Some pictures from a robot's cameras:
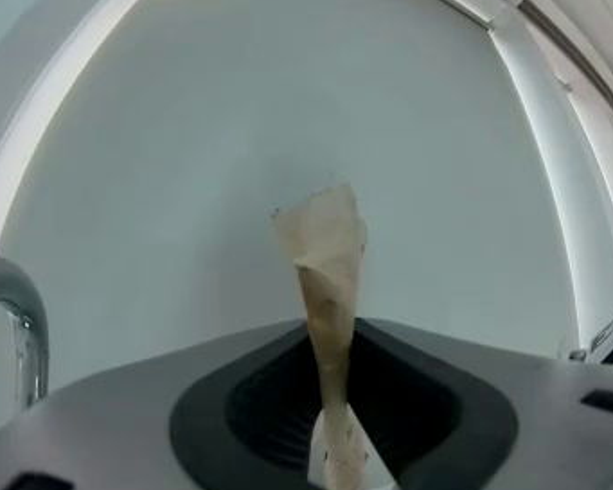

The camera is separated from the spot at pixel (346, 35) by 0.636 meters.
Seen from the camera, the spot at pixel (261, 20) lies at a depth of 0.550 meters.
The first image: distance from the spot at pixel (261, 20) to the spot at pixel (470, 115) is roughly 0.722 meters
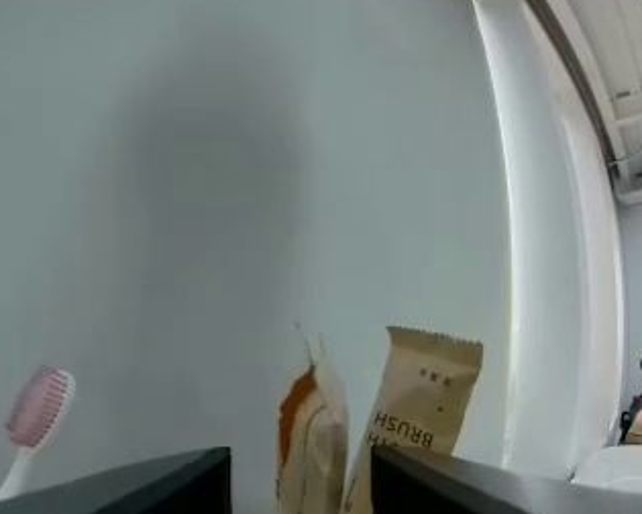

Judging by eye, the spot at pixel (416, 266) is 0.557 meters from the camera.
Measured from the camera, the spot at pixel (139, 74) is 0.317 meters away.
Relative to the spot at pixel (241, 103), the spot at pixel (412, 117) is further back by 0.246 meters.
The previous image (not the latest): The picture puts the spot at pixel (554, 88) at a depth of 0.804 meters.
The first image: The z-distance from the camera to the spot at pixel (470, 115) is 0.738 meters.
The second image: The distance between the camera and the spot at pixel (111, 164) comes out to 0.285 meters.
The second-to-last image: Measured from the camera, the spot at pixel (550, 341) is 0.634 meters away.
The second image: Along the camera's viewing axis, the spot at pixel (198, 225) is 0.333 meters out.
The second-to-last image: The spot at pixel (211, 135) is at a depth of 0.453 meters.
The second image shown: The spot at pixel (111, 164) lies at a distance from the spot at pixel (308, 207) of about 0.252 meters.
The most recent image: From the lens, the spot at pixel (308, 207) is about 0.430 meters away.
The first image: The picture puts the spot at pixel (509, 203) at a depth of 0.695 meters.
